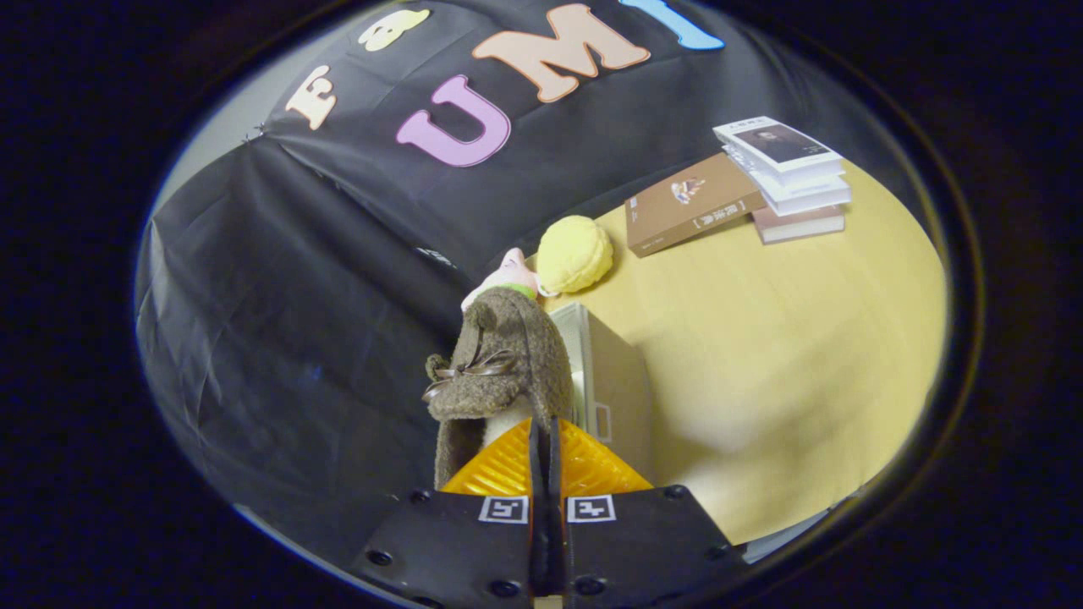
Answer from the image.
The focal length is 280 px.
If the camera faces along -z, as in OpenGL, which would have the smaller z coordinate, the yellow plush toy or the brown fuzzy shoe? Answer: the yellow plush toy
If the arm picks up the brown book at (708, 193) and sets it down on the brown fuzzy shoe, is its sideways motion in the image rightward? Answer: no
Which side edge of the image, left or right, would the brown book reach first if pushed sideways along the shortest route out? Answer: right
